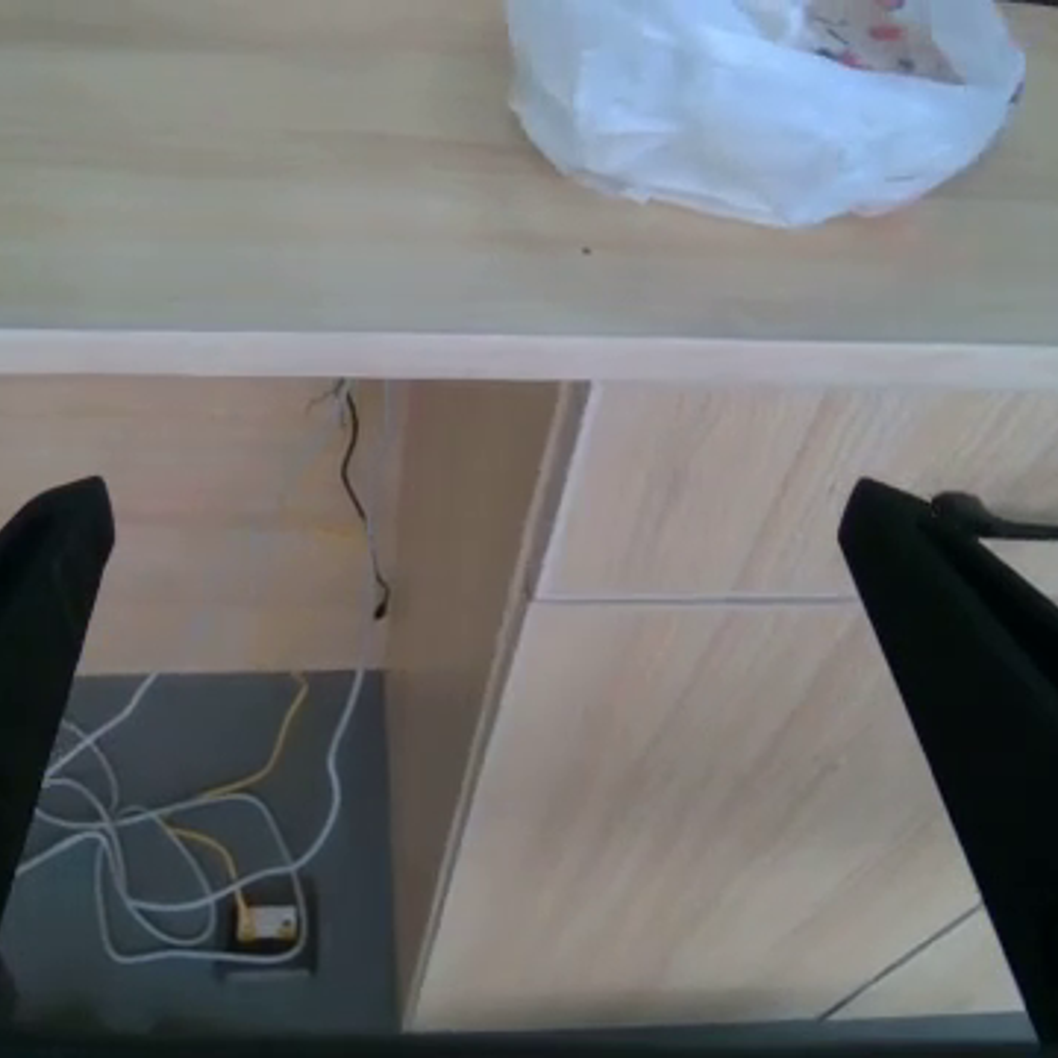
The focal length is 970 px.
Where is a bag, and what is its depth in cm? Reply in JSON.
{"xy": [777, 113], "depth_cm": 30.7}
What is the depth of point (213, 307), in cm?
31.9
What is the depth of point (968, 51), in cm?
42.0
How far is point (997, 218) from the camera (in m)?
0.399
